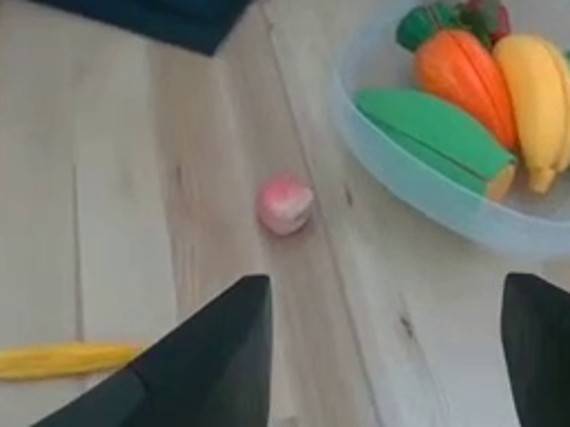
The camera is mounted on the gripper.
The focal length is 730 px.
> If the image were spun half a turn in its own plane, would the yellow banana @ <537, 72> lie to the left or right of the green ridged fruit @ <424, 125>?
left
> Which way, right or left in the image, would the yellow banana be shoved if the green ridged fruit @ <424, 125> were pushed straight into it?
right
> If the camera pans steadily, which direction, right or left, makes the container @ <568, 7> drop out of view soonest?
left
